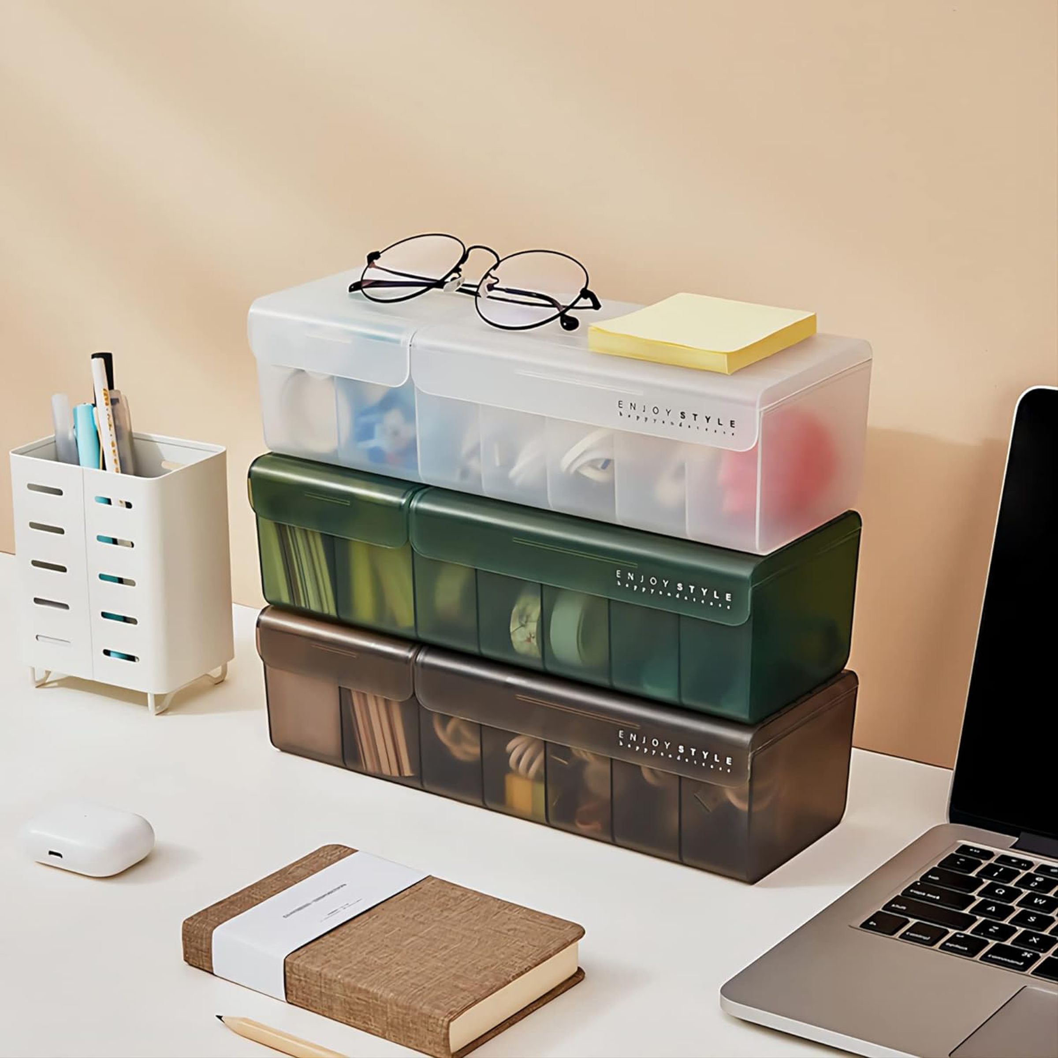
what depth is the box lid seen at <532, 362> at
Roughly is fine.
approx. 112 centimeters
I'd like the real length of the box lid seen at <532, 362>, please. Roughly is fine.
approx. 28 centimeters
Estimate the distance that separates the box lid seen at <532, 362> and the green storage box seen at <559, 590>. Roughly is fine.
approx. 10 centimeters
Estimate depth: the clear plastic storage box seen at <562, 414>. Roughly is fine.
approx. 111 centimeters
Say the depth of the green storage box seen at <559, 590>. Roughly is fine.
approx. 113 centimeters
